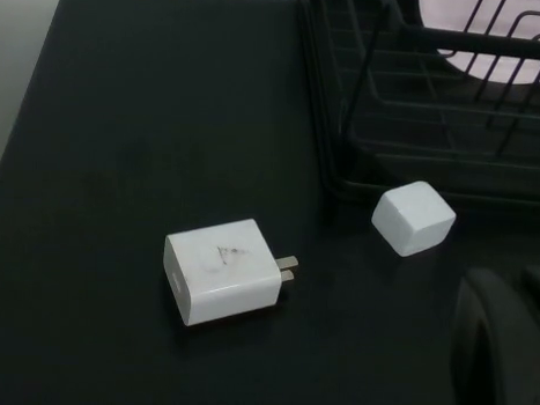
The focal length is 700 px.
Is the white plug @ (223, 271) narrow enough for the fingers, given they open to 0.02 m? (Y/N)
N

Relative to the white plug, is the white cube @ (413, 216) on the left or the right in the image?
right

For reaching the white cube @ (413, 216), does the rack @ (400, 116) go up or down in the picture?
down

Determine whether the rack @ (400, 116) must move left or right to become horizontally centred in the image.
left

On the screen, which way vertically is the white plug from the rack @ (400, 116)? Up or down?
down

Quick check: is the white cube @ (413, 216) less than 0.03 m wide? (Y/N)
N

